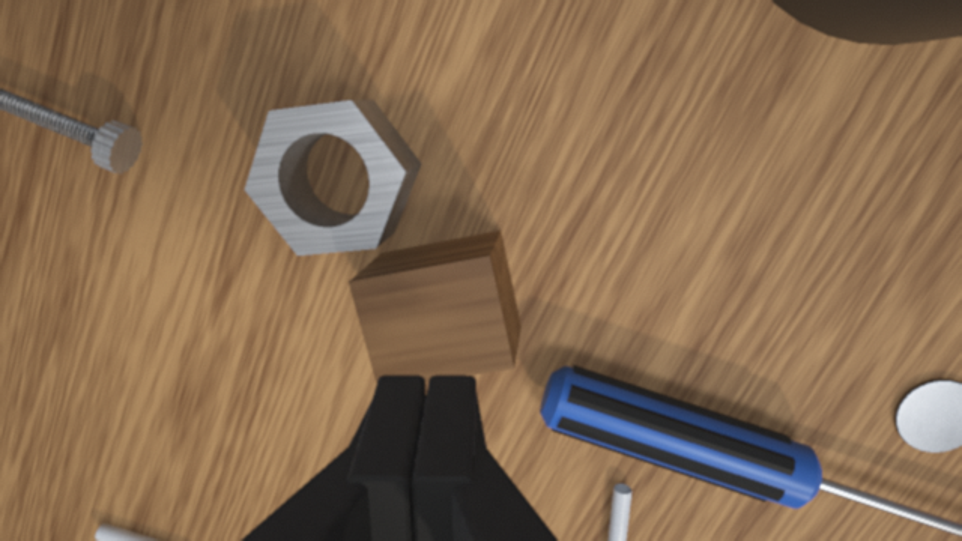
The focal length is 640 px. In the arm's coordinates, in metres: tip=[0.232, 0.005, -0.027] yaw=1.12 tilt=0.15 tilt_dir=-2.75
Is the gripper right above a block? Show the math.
Block: pixel (439, 308)
Where the gripper would land: (470, 325)
Gap right in the picture ≈ -0.008 m
Gap up in the picture ≈ 0.004 m
Picture right, in the arm's axes = (cos(yaw), sin(yaw)) = (cos(1.12), sin(1.12)) = (0.436, 0.900)
Picture up, in the arm's axes = (-sin(yaw), cos(yaw)) = (-0.900, 0.436)
Move = gap right · picture right + gap up · picture up = -0.008 · (0.436, 0.900) + 0.004 · (-0.900, 0.436) = (-0.007, -0.005) m
Target = tip + move = (0.232, 0.005) + (-0.007, -0.005) = (0.225, 0.000) m
Length of the move = √((-0.007)² + (-0.005)²) = 0.009 m
Lined up (within 0.02 m)? 0.009 < 0.02, so yes
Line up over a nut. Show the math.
Nut: pixel (295, 191)
Where the gripper would land: (470, 325)
Gap right in the picture ≈ -0.052 m
Gap up in the picture ≈ 0.030 m
Picture right, in the arm's axes = (cos(yaw), sin(yaw)) = (cos(1.12), sin(1.12)) = (0.436, 0.900)
Picture up, in the arm's axes = (-sin(yaw), cos(yaw)) = (-0.900, 0.436)
Move = gap right · picture right + gap up · picture up = -0.052 · (0.436, 0.900) + 0.030 · (-0.900, 0.436) = (-0.050, -0.034) m
Target = tip + move = (0.232, 0.005) + (-0.050, -0.034) = (0.182, -0.029) m
Length of the move = √((-0.050)² + (-0.034)²) = 0.060 m
Lined up already (within 0.02 m)? 0.060 ≥ 0.02, so no
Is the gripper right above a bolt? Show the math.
Bolt: pixel (105, 143)
Where the gripper would land: (470, 325)
Gap right in the picture ≈ -0.105 m
Gap up in the picture ≈ 0.042 m
Picture right, in the arm's axes = (cos(yaw), sin(yaw)) = (cos(1.12), sin(1.12)) = (0.436, 0.900)
Picture up, in the arm's axes = (-sin(yaw), cos(yaw)) = (-0.900, 0.436)
Move = gap right · picture right + gap up · picture up = -0.105 · (0.436, 0.900) + 0.042 · (-0.900, 0.436) = (-0.084, -0.076) m
Target = tip + move = (0.232, 0.005) + (-0.084, -0.076) = (0.148, -0.071) m
Length of the move = √((-0.084)² + (-0.076)²) = 0.113 m
Lined up (within 0.02 m)? 0.113 ≥ 0.02, so no
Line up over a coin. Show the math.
Coin: pixel (931, 415)
Where the gripper would land: (470, 325)
Gap right in the picture ≈ 0.129 m
Gap up in the picture ≈ -0.032 m
Picture right, in the arm's axes = (cos(yaw), sin(yaw)) = (cos(1.12), sin(1.12)) = (0.436, 0.900)
Picture up, in the arm's axes = (-sin(yaw), cos(yaw)) = (-0.900, 0.436)
Move = gap right · picture right + gap up · picture up = 0.129 · (0.436, 0.900) + (-0.032) · (-0.900, 0.436) = (0.085, 0.102) m
Target = tip + move = (0.232, 0.005) + (0.085, 0.102) = (0.317, 0.107) m
Length of the move = √(0.085² + 0.102²) = 0.133 m
Lined up already (within 0.02 m)? 0.133 ≥ 0.02, so no
